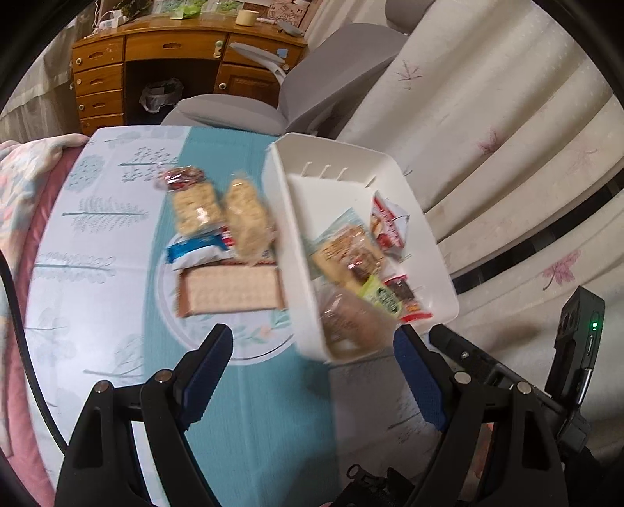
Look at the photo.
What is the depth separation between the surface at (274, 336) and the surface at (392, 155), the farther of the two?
about 22.1 cm
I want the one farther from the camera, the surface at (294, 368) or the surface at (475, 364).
the surface at (294, 368)
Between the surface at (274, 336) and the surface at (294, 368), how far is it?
about 4.8 cm
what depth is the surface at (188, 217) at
about 27.6 cm
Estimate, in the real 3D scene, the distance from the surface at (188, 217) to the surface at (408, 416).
about 43.7 cm
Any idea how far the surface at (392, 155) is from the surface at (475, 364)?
about 51.3 cm
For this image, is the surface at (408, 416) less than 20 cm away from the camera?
no
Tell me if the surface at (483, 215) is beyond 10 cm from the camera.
yes
